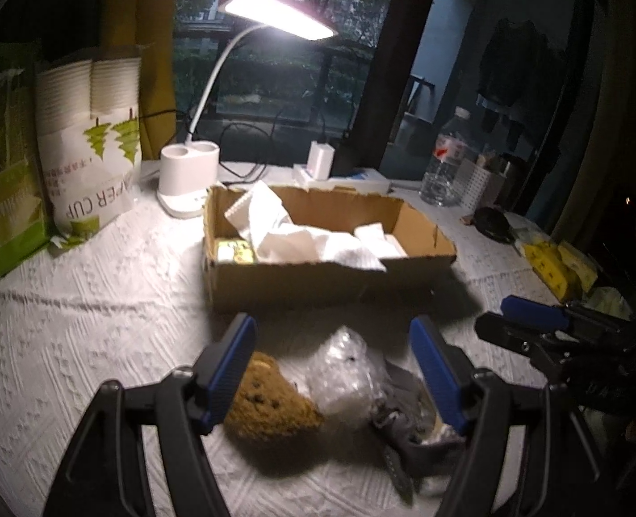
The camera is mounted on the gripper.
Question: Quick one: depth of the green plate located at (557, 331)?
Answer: I can't find the green plate in this picture.

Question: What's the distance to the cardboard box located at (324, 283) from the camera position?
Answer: about 237 mm

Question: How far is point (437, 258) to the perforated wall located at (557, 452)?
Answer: No perforated wall in view, so I can't say.

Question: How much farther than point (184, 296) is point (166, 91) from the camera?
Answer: about 108 mm

